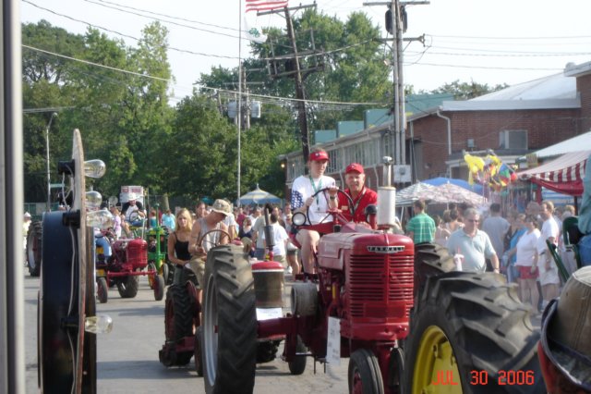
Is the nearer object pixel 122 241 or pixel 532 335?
pixel 532 335

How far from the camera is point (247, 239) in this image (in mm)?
9648

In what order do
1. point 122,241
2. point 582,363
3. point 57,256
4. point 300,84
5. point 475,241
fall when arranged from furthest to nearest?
point 300,84 → point 122,241 → point 475,241 → point 57,256 → point 582,363

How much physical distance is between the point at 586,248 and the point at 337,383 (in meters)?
5.27

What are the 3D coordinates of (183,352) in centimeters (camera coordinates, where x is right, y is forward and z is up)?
(-118, 998, -164)

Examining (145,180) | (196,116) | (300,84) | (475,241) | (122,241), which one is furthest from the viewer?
(145,180)

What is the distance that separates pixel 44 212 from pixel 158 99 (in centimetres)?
6263

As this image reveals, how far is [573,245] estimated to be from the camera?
4723mm

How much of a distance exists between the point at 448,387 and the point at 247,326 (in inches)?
126

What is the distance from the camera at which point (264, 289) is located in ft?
30.1

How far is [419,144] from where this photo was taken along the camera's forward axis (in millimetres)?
44812

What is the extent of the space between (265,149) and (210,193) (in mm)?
4947

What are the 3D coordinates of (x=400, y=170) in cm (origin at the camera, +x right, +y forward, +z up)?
(333, 3011, 84)

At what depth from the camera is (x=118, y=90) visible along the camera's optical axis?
51312 millimetres

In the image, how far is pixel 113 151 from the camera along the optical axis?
60.4 m

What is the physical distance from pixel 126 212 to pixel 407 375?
21887 mm

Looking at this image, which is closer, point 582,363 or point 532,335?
point 582,363

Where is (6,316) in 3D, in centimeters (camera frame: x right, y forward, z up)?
(-70, 231, -29)

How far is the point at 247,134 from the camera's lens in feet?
175

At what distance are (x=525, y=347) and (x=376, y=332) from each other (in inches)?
99.7

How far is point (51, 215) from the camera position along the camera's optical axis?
14.1 feet

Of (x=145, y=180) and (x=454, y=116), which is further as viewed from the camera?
(x=145, y=180)

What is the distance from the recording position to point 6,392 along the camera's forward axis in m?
2.28
